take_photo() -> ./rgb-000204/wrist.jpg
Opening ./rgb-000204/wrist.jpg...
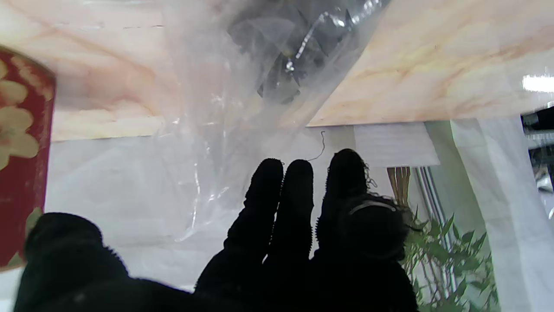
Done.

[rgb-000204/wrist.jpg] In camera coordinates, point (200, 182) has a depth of 0.40m.
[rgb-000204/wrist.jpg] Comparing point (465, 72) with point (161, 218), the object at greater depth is point (161, 218).
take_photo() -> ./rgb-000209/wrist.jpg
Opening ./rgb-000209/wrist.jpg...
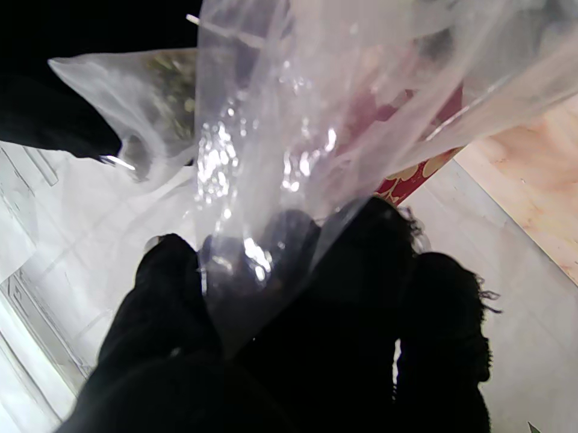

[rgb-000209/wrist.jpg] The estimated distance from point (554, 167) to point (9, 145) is 0.75m.
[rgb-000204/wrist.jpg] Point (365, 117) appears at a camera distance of 0.42m.
